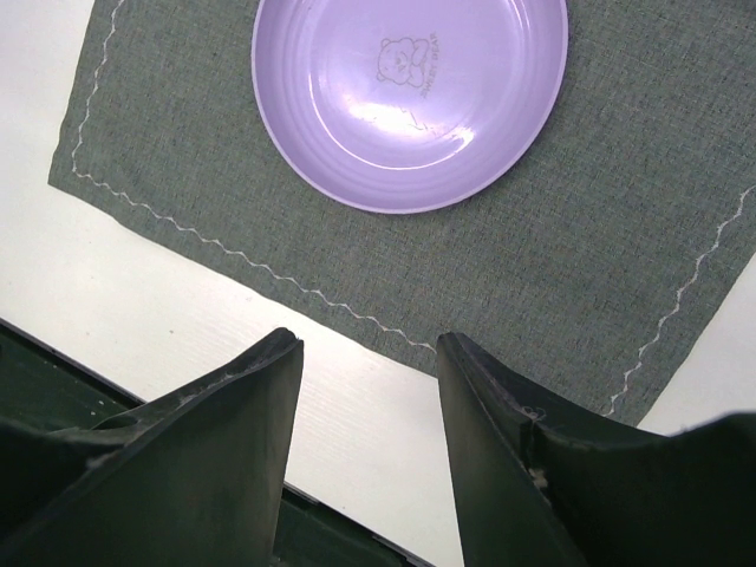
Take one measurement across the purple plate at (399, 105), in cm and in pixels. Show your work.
Real size ≈ 18.7 cm
Edges: (259, 106), (552, 106)
Size in the image = 552 - 259 = 293 px
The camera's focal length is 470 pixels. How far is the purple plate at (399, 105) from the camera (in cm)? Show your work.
Distance from the camera = focal length * real size / size in the image = 470 * 18.7 / 293 = 30.0 cm
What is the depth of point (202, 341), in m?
0.38
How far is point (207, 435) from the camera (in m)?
0.07
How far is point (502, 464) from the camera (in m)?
0.08
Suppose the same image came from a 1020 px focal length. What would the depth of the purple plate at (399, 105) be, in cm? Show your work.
Distance from the camera = focal length * real size / size in the image = 1020 * 18.7 / 293 = 65.1 cm
